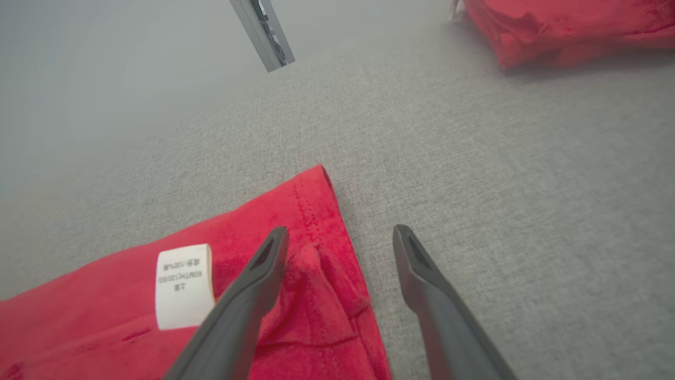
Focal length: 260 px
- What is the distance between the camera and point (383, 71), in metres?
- 0.217 m or so.
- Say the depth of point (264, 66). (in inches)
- 23.2 in.
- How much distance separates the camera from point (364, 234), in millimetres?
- I'd say 125 mm.
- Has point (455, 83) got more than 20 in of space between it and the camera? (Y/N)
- N
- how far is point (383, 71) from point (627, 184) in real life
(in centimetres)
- Approximately 17.7 cm.
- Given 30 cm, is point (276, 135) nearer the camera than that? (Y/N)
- Y
